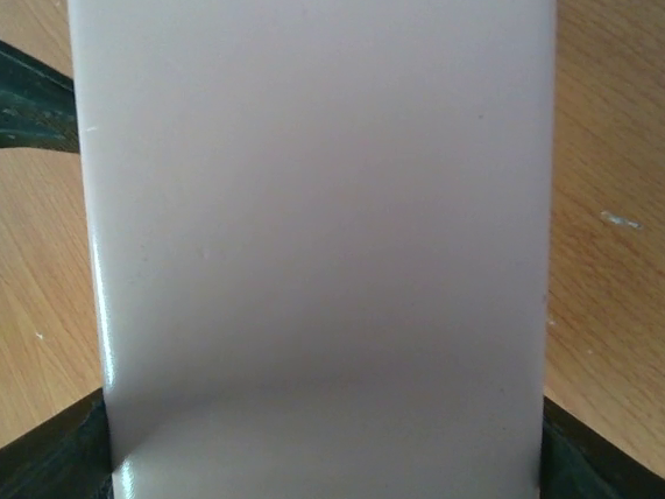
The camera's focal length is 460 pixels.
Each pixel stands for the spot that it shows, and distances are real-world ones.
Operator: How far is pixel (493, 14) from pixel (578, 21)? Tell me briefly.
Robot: That's roughly 9.8 centimeters.
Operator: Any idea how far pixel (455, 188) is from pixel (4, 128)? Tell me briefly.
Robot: About 9.9 centimeters, straight-line.
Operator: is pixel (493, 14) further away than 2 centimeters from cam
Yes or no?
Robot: Yes
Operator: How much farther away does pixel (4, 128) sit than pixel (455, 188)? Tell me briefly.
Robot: About 3.4 centimeters further away.
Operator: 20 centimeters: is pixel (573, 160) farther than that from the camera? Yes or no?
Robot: No
